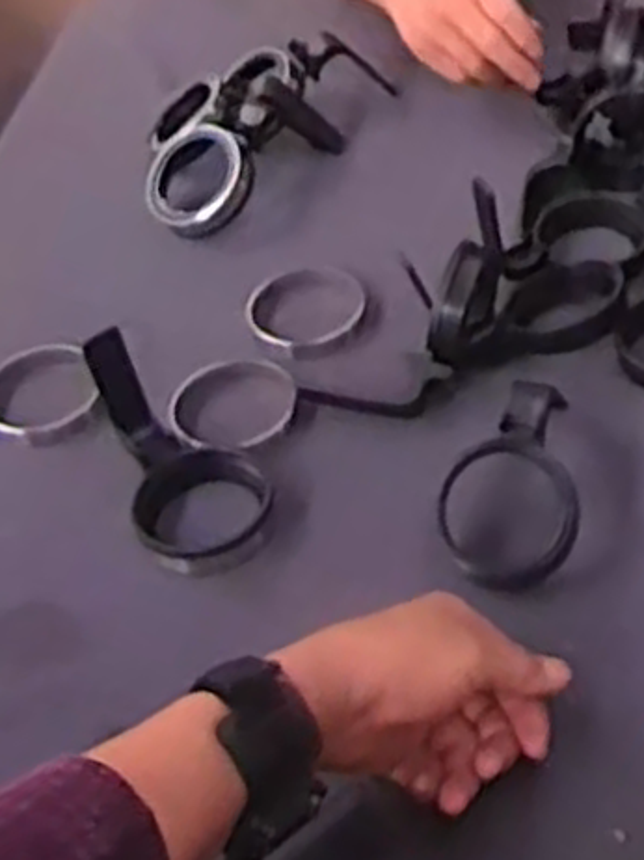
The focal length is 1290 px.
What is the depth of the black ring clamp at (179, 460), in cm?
66.8
